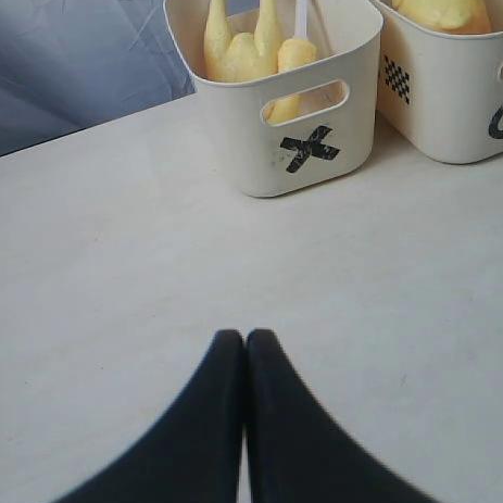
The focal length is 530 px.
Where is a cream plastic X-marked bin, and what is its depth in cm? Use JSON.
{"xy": [265, 159], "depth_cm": 49.9}
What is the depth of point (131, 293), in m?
0.493
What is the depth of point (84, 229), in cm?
56.6
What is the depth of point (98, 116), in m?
0.906
